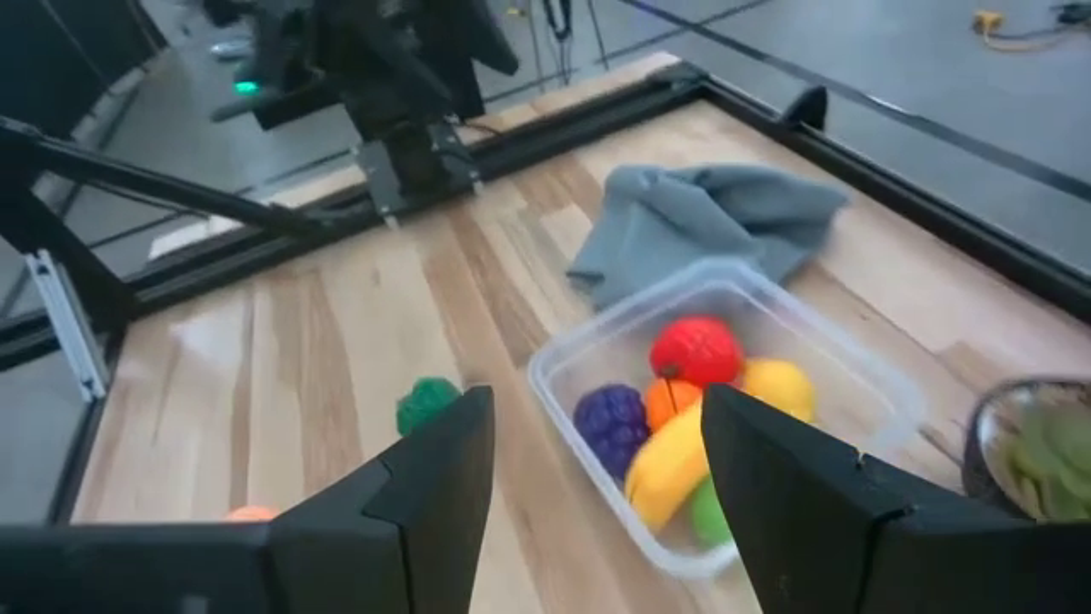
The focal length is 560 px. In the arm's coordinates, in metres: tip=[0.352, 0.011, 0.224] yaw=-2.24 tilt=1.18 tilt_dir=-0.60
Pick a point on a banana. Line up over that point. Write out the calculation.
Banana: pixel (669, 469)
Going straight down, the gripper lands: below the image
Offset right in the image ≈ 0.022 m
Offset up in the image ≈ 0.087 m
Image right, in the arm's axes = (cos(yaw), sin(yaw)) = (cos(-2.24), sin(-2.24)) = (-0.620, -0.784)
Image up, in the arm's axes = (-sin(yaw), cos(yaw)) = (0.784, -0.620)
Move = offset right × image right + offset up × image up = 0.022 × (-0.620, -0.784) + 0.087 × (0.784, -0.620) = (0.055, -0.071) m
Goal = tip + move = (0.352, 0.011) + (0.055, -0.071) = (0.407, -0.060) m
Length of the move = √(0.055² + (-0.071)²) = 0.090 m
Lined up before the move (within 0.02 m)? 0.090 ≥ 0.02, so no
